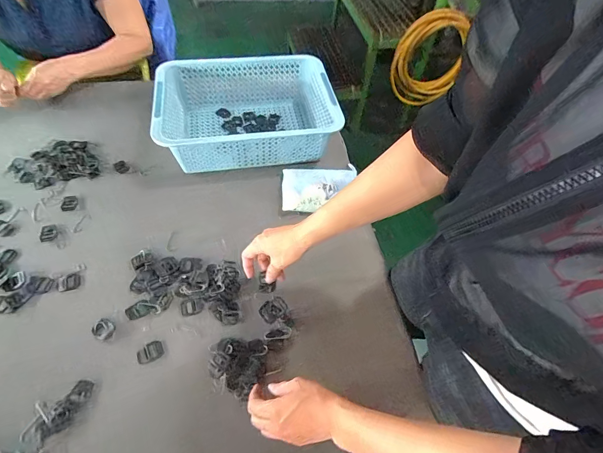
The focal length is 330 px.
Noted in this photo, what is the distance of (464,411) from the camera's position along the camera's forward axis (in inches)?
15.26

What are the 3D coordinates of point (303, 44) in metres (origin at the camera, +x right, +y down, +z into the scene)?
(0.014, -1.268, 2.328)

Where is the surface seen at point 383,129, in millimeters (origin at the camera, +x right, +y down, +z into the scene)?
(464, -549, 1904)

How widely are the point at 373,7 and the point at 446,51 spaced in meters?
0.975

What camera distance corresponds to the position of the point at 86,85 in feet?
2.897

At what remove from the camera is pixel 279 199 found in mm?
727

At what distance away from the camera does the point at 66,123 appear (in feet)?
2.748

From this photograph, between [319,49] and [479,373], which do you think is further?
[319,49]

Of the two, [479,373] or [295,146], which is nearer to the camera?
[479,373]

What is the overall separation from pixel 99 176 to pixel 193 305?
1.293 ft

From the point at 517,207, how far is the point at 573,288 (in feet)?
0.194

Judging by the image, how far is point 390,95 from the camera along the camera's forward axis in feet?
5.828

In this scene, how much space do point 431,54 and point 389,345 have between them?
1.482 m

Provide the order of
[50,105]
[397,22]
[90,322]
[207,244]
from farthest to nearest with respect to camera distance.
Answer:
[397,22], [50,105], [207,244], [90,322]

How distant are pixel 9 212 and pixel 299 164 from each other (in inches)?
23.86

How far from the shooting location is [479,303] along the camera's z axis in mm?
336

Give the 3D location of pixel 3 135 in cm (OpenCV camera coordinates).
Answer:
(-71.5, -21.8, 80.1)

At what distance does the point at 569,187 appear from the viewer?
183mm

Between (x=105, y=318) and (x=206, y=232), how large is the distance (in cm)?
22.7

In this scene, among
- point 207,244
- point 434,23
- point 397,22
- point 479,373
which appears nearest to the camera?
point 479,373

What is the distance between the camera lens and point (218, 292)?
1.918 ft

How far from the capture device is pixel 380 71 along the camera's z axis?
5.435ft

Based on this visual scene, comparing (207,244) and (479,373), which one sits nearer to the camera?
(479,373)
